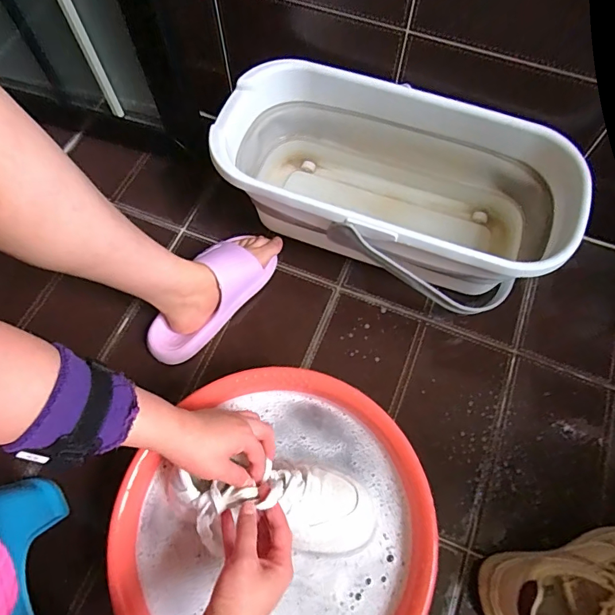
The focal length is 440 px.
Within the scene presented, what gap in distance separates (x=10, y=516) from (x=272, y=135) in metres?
0.658

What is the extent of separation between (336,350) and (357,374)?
5.1 centimetres

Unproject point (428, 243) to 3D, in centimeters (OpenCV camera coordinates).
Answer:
(15.6, -8.2, 55.9)

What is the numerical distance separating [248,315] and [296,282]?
100 mm

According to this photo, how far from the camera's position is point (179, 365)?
2.239 ft

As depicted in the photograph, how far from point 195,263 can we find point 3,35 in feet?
2.528

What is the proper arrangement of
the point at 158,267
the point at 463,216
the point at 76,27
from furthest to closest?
the point at 76,27, the point at 463,216, the point at 158,267

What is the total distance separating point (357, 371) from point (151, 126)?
0.640 meters

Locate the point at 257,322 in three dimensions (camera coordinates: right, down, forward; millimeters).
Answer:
(-82, 25, 723)

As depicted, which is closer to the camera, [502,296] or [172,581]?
[172,581]

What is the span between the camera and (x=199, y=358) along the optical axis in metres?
0.690

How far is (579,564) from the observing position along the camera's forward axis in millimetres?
503

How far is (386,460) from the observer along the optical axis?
0.552 m

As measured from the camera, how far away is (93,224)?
1.562 ft

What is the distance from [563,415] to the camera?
0.660 meters

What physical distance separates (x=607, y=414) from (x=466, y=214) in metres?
0.384

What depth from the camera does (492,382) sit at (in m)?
0.679

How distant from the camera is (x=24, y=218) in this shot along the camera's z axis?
422 mm

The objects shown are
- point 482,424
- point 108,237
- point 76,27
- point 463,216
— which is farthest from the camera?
point 76,27

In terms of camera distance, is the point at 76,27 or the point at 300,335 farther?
the point at 76,27

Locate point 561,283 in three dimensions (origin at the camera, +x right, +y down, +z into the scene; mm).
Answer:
(469, -44, 806)

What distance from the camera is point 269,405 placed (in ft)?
1.887
